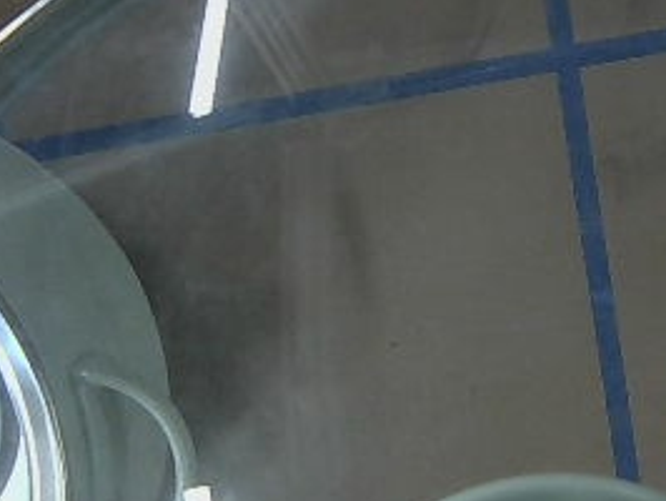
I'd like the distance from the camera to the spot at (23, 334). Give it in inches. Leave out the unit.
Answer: 14.5
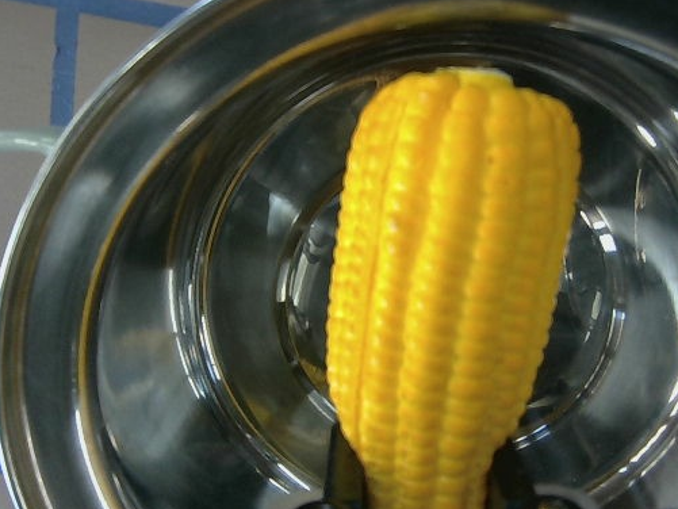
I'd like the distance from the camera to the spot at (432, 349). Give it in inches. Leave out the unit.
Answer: 5.0
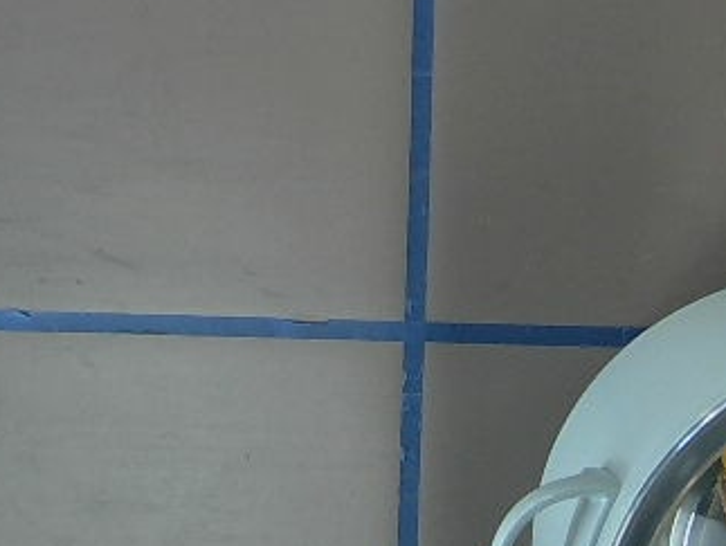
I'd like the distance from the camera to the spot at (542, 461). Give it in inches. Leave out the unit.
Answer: 19.8
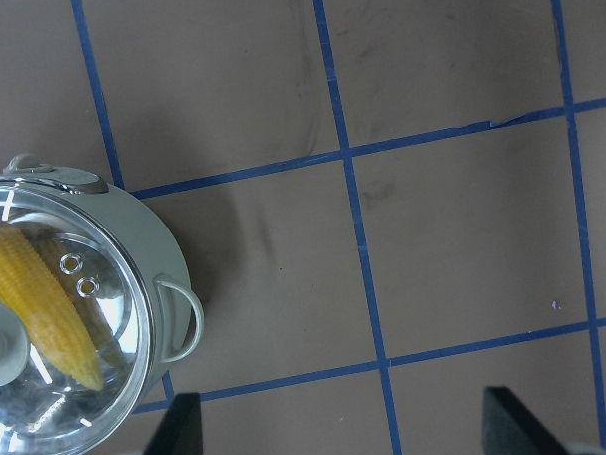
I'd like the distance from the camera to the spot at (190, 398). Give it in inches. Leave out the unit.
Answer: 5.5
